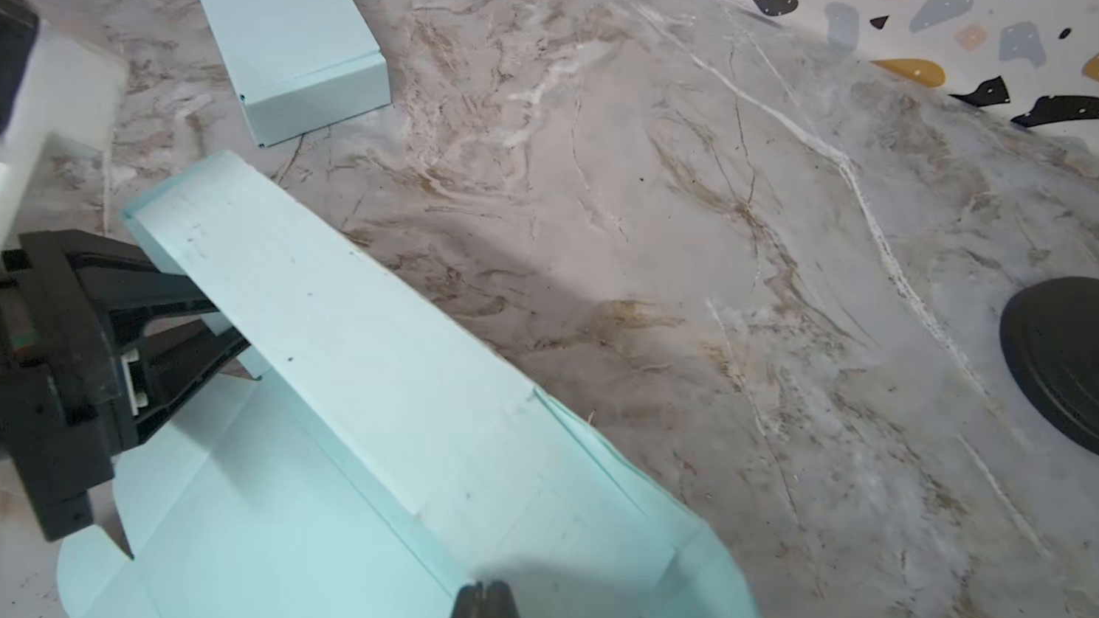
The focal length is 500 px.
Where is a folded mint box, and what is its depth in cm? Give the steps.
Position in the image: (290, 32)
Edges: (222, 58), (356, 8)
Apparent size = √((356 − 222)² + (58 − 8)²) = 143 px
Real size ≈ 10.1 cm
Distance = focal length × real size / apparent size = 500 × 10.1 / 143 = 35.3 cm
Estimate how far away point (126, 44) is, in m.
0.41
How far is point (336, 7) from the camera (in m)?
0.37
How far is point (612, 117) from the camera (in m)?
0.39
